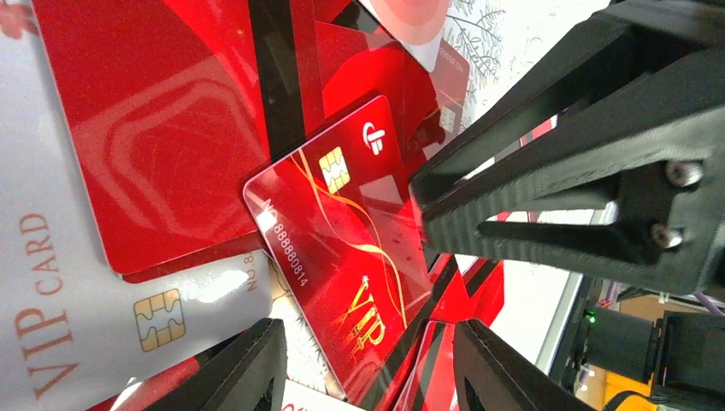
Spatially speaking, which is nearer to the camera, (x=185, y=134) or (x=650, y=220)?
(x=185, y=134)

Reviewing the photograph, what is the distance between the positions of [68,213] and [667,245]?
5.35 inches

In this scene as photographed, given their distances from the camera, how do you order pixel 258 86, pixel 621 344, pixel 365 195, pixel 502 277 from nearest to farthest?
1. pixel 258 86
2. pixel 365 195
3. pixel 502 277
4. pixel 621 344

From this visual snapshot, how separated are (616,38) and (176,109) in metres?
0.115

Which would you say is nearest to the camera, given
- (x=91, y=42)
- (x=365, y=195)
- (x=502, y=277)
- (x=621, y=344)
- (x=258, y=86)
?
(x=91, y=42)

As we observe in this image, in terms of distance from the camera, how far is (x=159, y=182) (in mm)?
71

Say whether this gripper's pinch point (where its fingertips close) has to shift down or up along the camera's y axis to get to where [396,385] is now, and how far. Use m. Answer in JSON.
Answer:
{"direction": "down", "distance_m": 0.036}

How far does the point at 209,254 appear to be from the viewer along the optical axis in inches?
3.17

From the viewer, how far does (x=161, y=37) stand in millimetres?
67

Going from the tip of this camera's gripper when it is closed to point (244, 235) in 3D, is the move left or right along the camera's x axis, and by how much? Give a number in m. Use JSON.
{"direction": "left", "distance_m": 0.030}

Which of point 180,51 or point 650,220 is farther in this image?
point 650,220

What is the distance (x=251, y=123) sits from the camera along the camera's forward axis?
0.083 metres

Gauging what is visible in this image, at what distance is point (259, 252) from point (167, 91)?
0.041 meters

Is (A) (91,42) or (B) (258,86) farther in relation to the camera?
(B) (258,86)

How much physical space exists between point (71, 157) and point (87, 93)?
0.036 ft

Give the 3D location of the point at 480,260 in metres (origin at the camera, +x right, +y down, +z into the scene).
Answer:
(0.060, 0.029, 0.191)

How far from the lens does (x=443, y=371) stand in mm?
173

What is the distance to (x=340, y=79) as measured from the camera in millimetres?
101

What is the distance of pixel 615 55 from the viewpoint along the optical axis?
105 millimetres

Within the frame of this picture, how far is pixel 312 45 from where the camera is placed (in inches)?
3.64

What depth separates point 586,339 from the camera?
37.9 centimetres

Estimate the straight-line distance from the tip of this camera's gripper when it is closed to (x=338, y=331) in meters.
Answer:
0.022

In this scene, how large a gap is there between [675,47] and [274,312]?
123mm

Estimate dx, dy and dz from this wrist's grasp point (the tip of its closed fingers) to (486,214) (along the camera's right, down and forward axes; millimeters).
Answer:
(32, -32, 8)

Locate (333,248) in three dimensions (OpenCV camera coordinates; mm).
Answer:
(-9, 13, 107)

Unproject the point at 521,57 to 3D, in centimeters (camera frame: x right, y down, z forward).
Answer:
(8.7, -8.1, 20.2)
